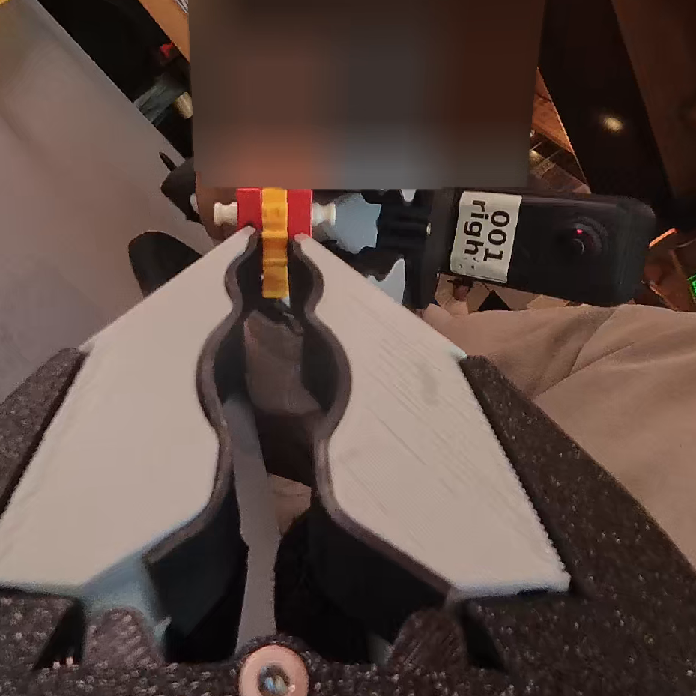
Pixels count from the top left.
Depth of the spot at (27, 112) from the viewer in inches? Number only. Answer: 15.2
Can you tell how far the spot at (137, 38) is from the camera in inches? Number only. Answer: 26.1
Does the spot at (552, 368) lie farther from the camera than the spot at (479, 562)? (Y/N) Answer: Y.
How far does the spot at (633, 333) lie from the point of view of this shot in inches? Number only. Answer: 16.3
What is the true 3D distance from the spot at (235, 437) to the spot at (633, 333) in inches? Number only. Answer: 10.4
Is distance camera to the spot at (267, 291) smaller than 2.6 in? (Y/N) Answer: N.
